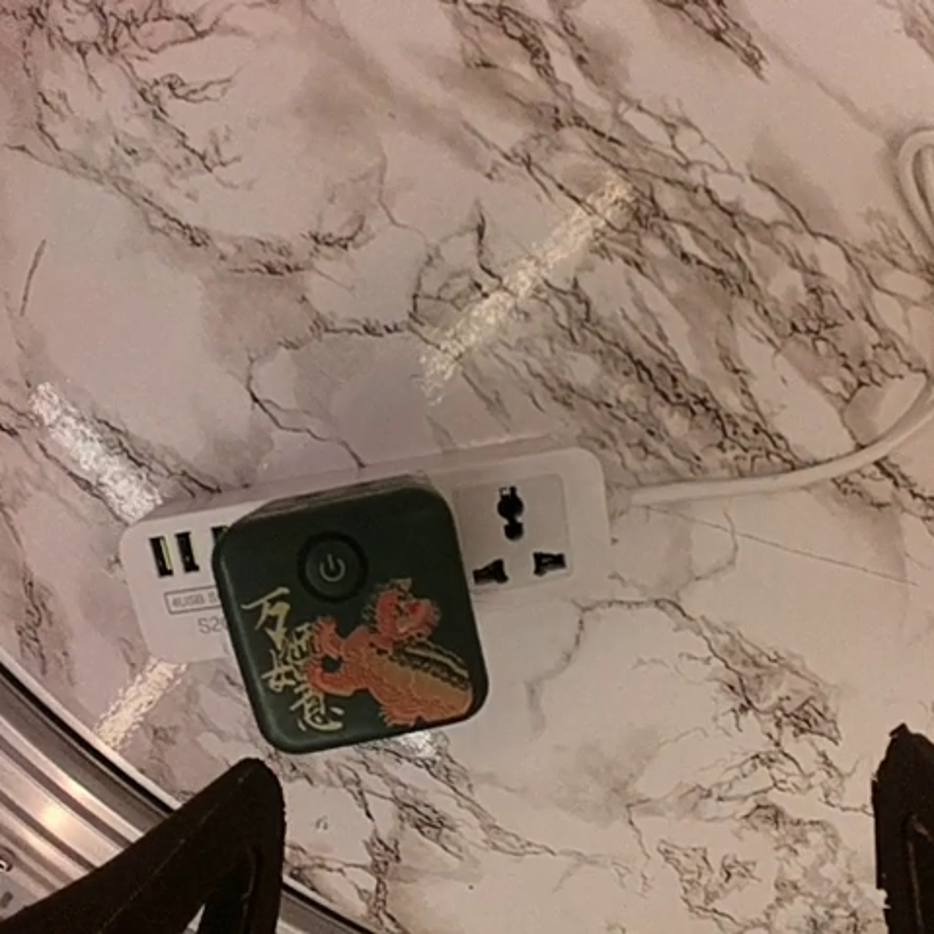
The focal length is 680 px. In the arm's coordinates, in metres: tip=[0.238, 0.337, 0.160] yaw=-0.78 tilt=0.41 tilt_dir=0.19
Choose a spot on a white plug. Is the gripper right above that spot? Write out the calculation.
White plug: at (529, 507)
Where the gripper would land: (475, 587)
Gap right in the picture ≈ 0.017 m
Gap up in the picture ≈ 0.024 m
Picture right, in the arm's axes = (cos(yaw), sin(yaw)) = (cos(-0.78), sin(-0.78)) = (0.711, -0.703)
Picture up, in the arm's axes = (-sin(yaw), cos(yaw)) = (0.703, 0.711)
Move = gap right × picture right + gap up × picture up = 0.017 × (0.711, -0.703) + 0.024 × (0.703, 0.711) = (0.029, 0.005) m
New position = tip + move = (0.238, 0.337) + (0.029, 0.005) = (0.267, 0.342) m
Length of the move = √(0.029² + 0.005²) = 0.029 m
Lined up (within 0.02 m)? 0.029 ≥ 0.02, so no
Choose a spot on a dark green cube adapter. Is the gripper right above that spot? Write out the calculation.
Dark green cube adapter: at (342, 583)
Where the gripper would land: (475, 587)
Gap right in the picture ≈ -0.036 m
Gap up in the picture ≈ 0.021 m
Picture right, in the arm's axes = (cos(yaw), sin(yaw)) = (cos(-0.78), sin(-0.78)) = (0.711, -0.703)
Picture up, in the arm's axes = (-sin(yaw), cos(yaw)) = (0.703, 0.711)
Move = gap right × picture right + gap up × picture up = -0.036 × (0.711, -0.703) + 0.021 × (0.703, 0.711) = (-0.011, 0.040) m
New position = tip + move = (0.238, 0.337) + (-0.011, 0.040) = (0.227, 0.377) m
Length of the move = √((-0.011)² + 0.040²) = 0.041 m
Lined up (within 0.02 m)? 0.041 ≥ 0.02, so no
